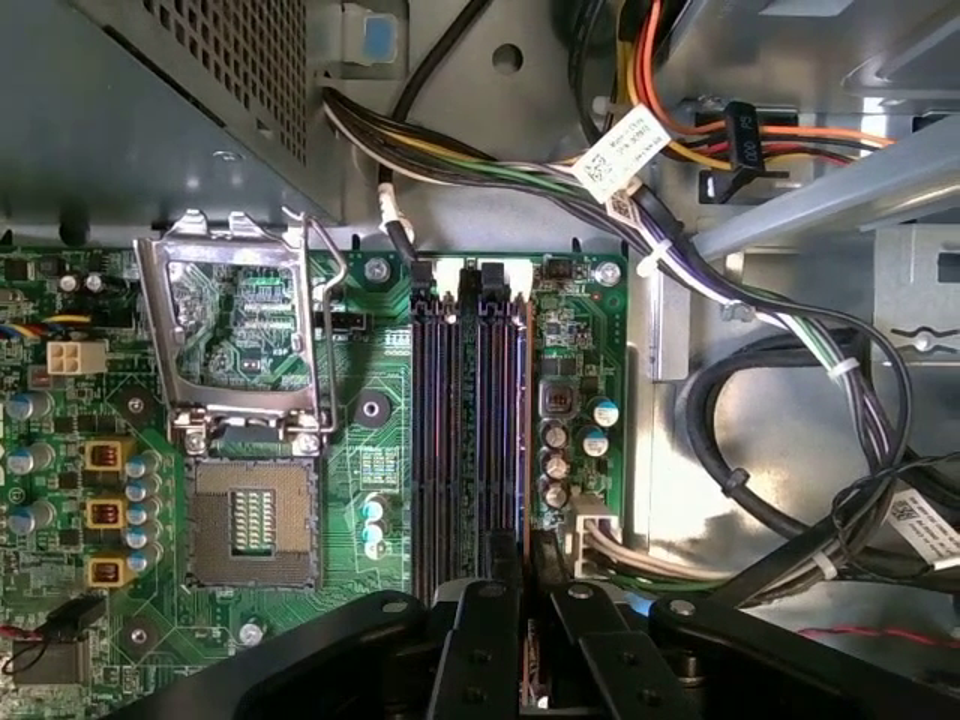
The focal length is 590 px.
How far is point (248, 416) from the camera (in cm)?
18.3
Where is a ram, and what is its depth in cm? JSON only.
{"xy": [524, 405], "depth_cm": 17.3}
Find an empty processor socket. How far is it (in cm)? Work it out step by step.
Pixel: (248, 518)
Edges: (191, 522), (315, 522)
Apparent span = 315 - 191 = 124 px
Actual span: about 4.0 cm
Distance from the camera = focal length * actual span / apparent span = 590 * 4.0 / 124 = 19.0 cm
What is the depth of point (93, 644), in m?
0.191
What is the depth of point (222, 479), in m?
0.187
